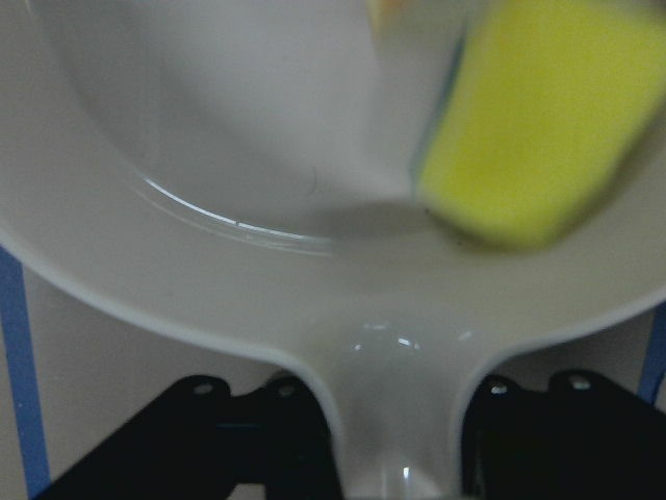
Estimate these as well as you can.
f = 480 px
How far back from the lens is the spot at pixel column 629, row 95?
Its depth is about 12.4cm.
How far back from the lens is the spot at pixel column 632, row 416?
Its depth is about 9.5cm.
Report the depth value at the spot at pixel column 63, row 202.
Depth: 13.4cm.
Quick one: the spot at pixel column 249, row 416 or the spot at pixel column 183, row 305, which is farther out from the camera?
The spot at pixel column 183, row 305 is further.
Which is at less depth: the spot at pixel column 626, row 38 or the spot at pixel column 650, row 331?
That's the spot at pixel column 626, row 38.
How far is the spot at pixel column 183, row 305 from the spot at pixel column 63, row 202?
Around 4.5cm, point to point.
